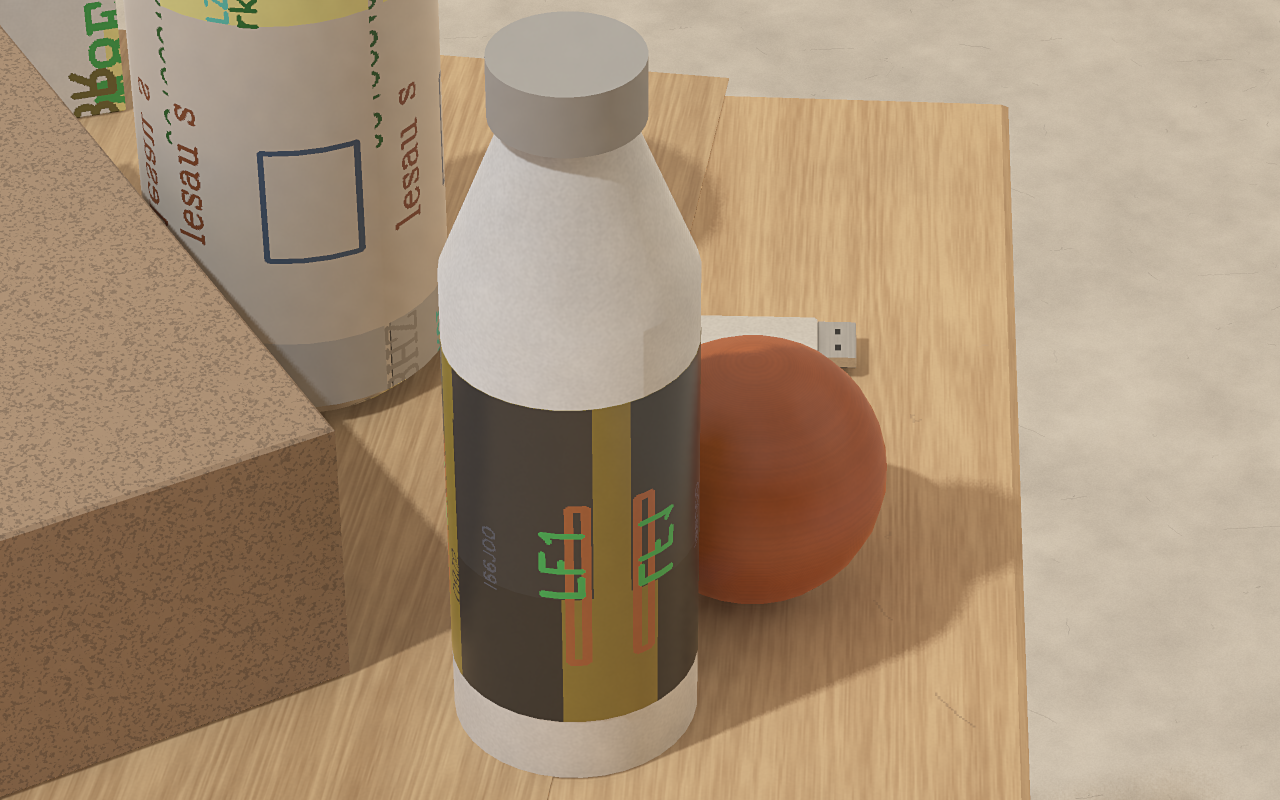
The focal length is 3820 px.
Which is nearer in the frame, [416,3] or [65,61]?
[416,3]

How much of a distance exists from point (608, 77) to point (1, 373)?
0.157 metres

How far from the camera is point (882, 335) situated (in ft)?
2.927

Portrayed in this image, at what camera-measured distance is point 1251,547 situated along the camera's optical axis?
1.934 metres

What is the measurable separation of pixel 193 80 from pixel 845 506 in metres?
0.166

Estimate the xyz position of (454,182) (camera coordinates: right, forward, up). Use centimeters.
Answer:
(-4.6, 94.4, 5.4)

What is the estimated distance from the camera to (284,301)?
2.761 feet

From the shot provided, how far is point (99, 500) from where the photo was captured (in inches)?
29.04

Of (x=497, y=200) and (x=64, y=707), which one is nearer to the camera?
(x=497, y=200)

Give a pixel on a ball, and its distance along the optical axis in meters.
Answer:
[782,469], 0.777 meters

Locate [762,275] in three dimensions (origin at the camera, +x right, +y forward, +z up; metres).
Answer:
(0.029, 0.912, 0.030)

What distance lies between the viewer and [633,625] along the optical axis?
0.749m

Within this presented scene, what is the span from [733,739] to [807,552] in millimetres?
41

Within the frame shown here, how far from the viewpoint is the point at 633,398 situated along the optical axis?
0.716 metres

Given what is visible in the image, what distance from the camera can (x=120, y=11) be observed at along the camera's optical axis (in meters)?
2.357

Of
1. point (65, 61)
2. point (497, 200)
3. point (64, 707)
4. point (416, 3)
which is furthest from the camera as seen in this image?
point (65, 61)

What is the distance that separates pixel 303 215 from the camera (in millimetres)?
828

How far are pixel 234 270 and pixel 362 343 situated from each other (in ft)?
0.113
